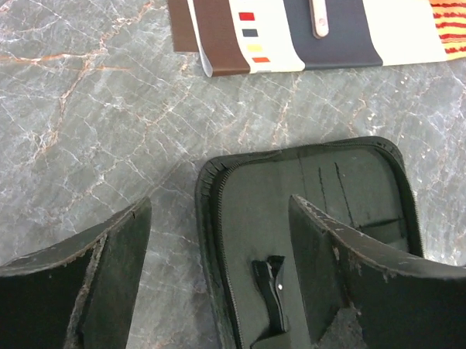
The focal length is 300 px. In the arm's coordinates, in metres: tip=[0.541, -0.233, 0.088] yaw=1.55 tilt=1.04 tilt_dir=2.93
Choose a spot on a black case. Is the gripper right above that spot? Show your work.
Black case: pixel (279, 292)
Spot straight below the gripper: (203, 202)
Error right in the picture: about 0.054 m
Error up in the picture: about -0.060 m
Picture right, in the arm's axes = (cos(yaw), sin(yaw)) = (cos(1.55), sin(1.55)) = (0.021, 1.000)
Picture up, in the arm's axes = (-sin(yaw), cos(yaw)) = (-1.000, 0.021)
Move = error right * picture right + error up * picture up = 0.054 * (0.021, 1.000) + (-0.060) * (-1.000, 0.021) = (0.061, 0.053) m
Target = tip + move = (0.541, -0.233) + (0.061, 0.053) = (0.602, -0.180) m
Length of the move = sqrt(0.061^2 + 0.053^2) = 0.081 m
Lined up (within 0.02 m)? 0.081 >= 0.02, so no
